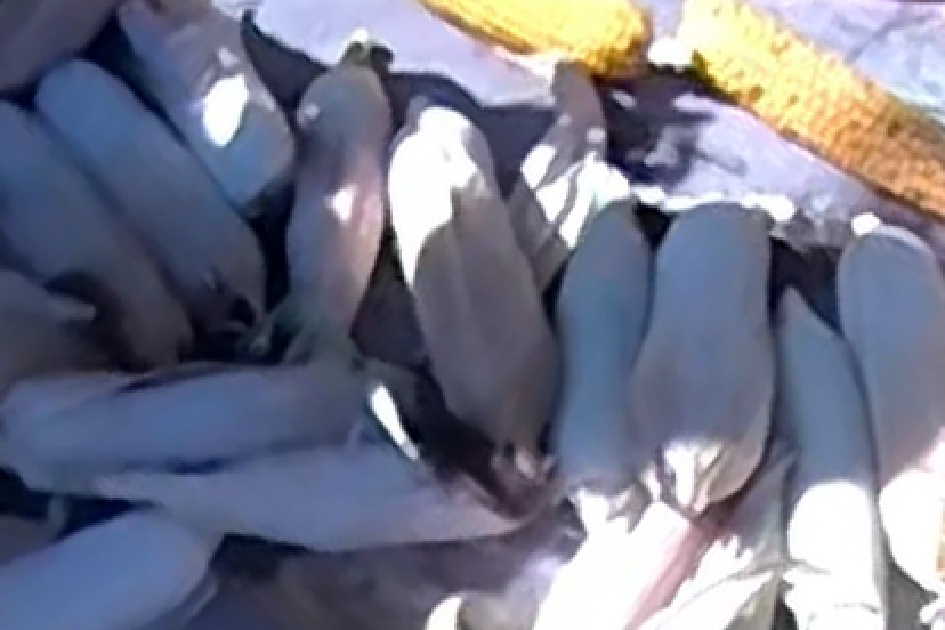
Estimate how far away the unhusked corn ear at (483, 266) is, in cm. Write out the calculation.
Opposite edges: (418, 98), (533, 482)
Actual size ≈ 20.4 cm
Size in the image = √((533 - 418)² + (482 - 98)²) = 401 px
Focal length ≈ 1830 px
Distance = focal length × actual size / size in the image = 1830 × 20.4 / 401 = 93.1 cm
